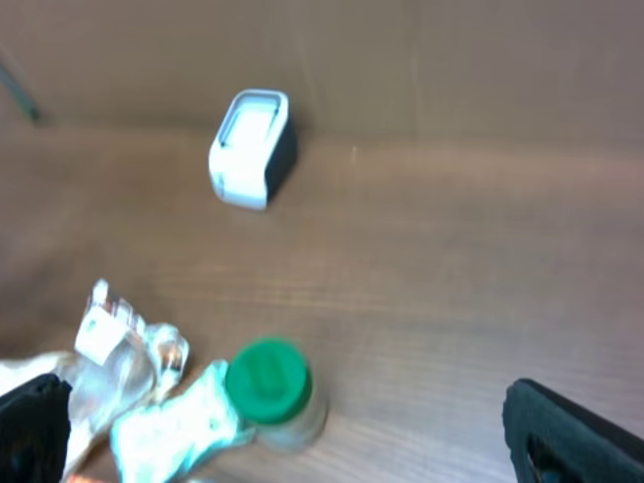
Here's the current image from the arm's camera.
> Using depth, how far is the green cap seen at (x=269, y=380) from the white label seen at (x=102, y=333)? No need to be exact.
21cm
> If you measured the small white scanner with a tape, what would you get along its longest side? No need to be exact.
16cm
> I need the width of the green cap. No need to be exact.
6cm
> Is the breadth of the small white scanner smaller than 20cm?
Yes
